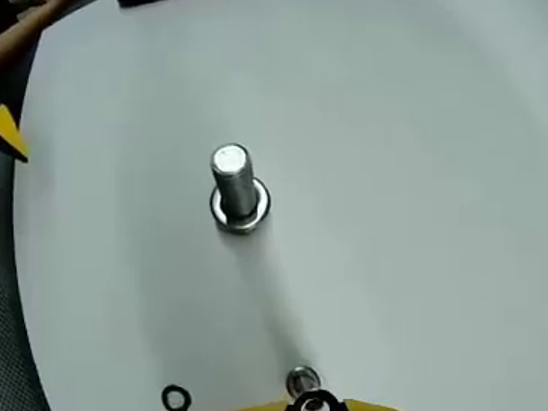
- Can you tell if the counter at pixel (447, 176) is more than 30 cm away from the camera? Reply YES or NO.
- NO
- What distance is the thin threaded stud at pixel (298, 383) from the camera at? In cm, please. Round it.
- 17 cm from the camera.
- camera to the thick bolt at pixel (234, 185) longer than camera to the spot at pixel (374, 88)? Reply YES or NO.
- NO
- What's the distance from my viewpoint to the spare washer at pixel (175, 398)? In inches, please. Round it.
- Roughly 6 in.
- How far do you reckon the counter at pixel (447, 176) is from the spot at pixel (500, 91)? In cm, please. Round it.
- roughly 17 cm
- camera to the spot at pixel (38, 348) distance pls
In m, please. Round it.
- The camera is 0.17 m from the spot at pixel (38, 348).
